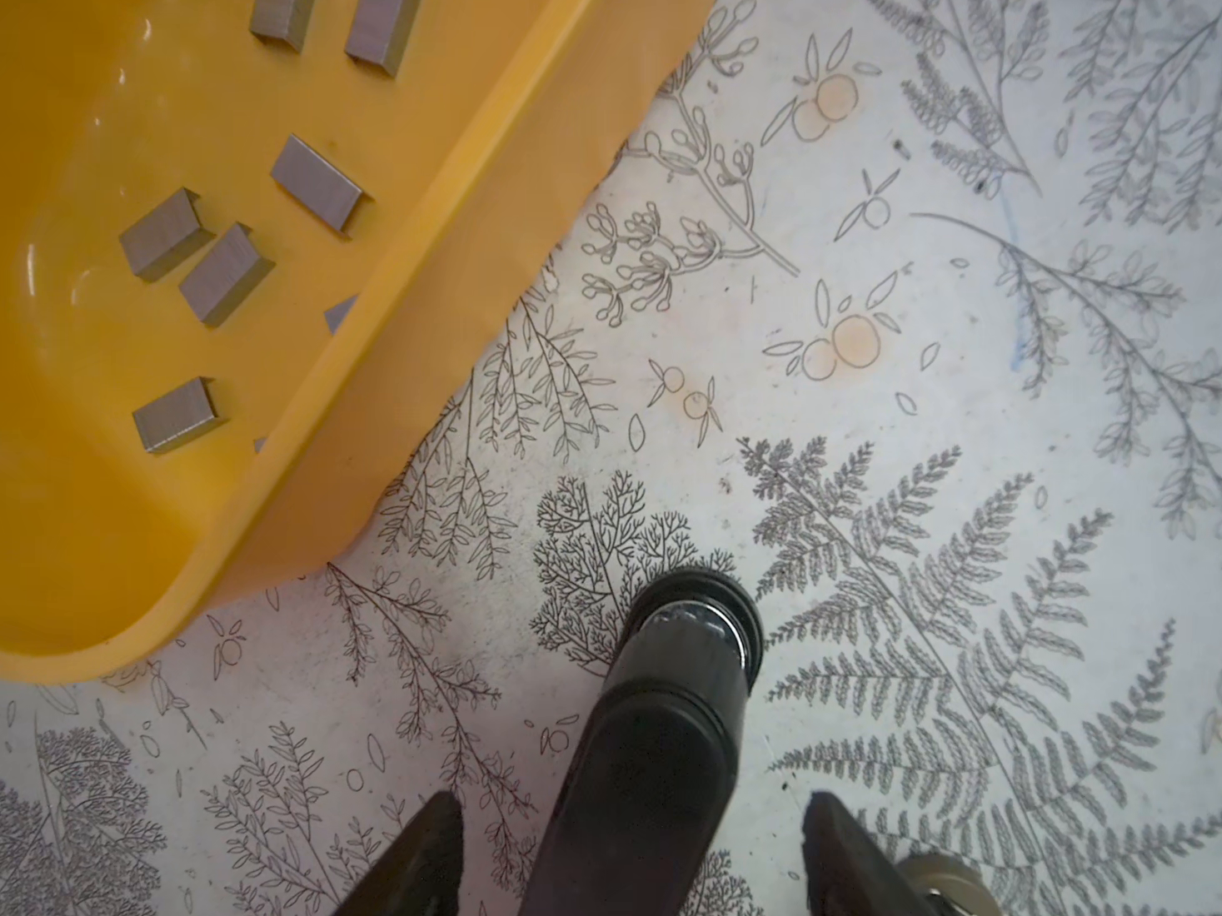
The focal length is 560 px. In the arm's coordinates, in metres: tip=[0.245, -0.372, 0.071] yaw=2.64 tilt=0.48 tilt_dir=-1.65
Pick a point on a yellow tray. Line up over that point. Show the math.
Yellow tray: pixel (57, 96)
Going straight down, the gripper lands at: (632, 823)
Gap right in the image ≈ -0.177 m
Gap up in the image ≈ 0.159 m
Image right, in the arm's axes = (cos(yaw), sin(yaw)) = (cos(2.64), sin(2.64)) = (-0.877, 0.481)
Image up, in the arm's axes = (-sin(yaw), cos(yaw)) = (-0.481, -0.877)
Move = gap right × image right + gap up × image up = -0.177 × (-0.877, 0.481) + 0.159 × (-0.481, -0.877) = (0.079, -0.225) m
New position = tip + move = (0.245, -0.372) + (0.079, -0.225) = (0.324, -0.597) m
Distance to move = √(0.079² + (-0.225)²) = 0.238 m
Already lined up (within 0.02 m)? 0.238 ≥ 0.02, so no
